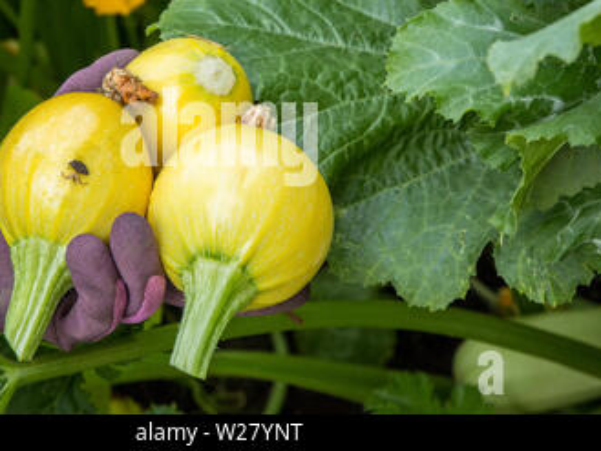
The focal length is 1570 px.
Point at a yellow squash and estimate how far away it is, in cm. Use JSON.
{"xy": [61, 198], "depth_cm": 86.4}
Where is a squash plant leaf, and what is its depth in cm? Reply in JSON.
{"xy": [342, 72], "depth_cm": 99.1}
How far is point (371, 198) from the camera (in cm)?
97.4
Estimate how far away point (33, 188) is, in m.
0.869
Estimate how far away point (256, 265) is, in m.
0.860
